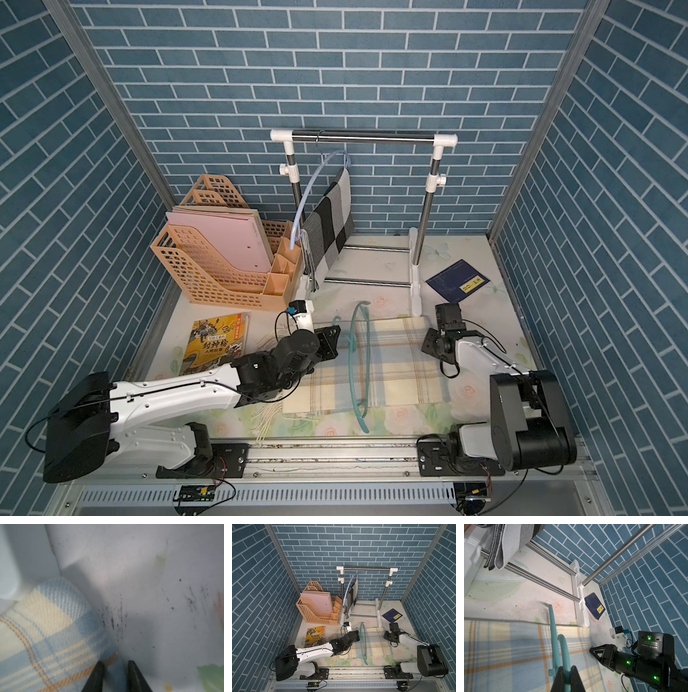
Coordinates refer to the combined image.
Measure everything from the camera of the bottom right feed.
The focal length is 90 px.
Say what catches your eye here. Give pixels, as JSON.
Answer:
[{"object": "hanger", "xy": [554, 640]}]

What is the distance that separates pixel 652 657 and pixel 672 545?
0.62 meters

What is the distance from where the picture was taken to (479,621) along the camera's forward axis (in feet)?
0.54

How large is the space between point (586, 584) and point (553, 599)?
0.581 ft

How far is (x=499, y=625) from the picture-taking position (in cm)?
18.5

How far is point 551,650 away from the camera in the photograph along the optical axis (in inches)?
9.67

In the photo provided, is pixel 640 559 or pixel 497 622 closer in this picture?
pixel 497 622

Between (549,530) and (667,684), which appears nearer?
(667,684)

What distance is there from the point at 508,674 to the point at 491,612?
0.13 meters

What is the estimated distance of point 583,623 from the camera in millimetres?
372

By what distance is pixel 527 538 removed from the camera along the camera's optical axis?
8.08 inches

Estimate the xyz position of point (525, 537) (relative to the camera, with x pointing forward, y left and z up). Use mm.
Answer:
(196, 107, 137)

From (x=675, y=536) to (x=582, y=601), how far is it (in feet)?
1.92

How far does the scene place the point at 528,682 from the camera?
7.13 inches

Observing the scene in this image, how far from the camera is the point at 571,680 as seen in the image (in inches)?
2.75

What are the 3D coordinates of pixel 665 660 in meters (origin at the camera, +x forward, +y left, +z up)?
(0.211, -0.188, -0.104)

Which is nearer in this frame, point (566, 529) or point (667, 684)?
point (667, 684)

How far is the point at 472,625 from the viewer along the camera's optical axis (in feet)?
0.51
